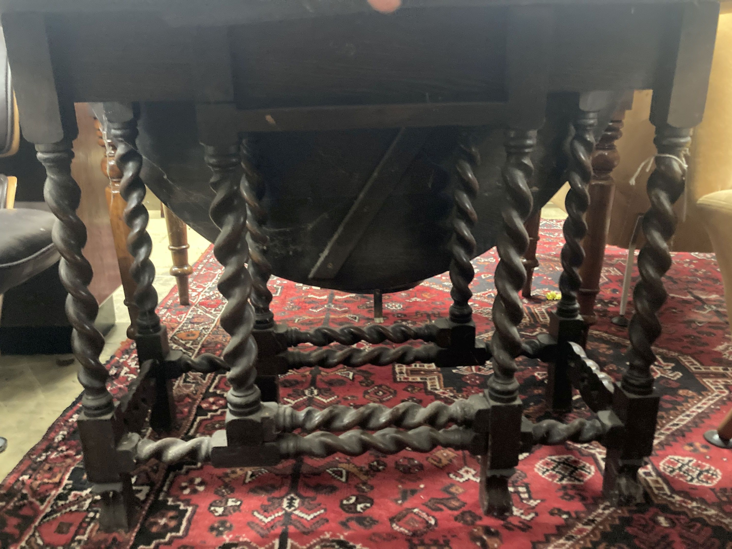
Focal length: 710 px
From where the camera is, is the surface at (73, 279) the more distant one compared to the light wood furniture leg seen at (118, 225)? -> no
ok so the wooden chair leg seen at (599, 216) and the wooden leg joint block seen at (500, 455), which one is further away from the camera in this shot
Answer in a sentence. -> The wooden chair leg is more distant.
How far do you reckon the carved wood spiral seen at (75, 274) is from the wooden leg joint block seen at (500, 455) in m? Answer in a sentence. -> They're about 0.599 m apart.
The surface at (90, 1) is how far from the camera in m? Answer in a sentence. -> I'd say 0.786 m.
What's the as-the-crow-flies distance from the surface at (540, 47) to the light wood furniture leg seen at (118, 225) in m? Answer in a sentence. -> I'd say 0.871 m.
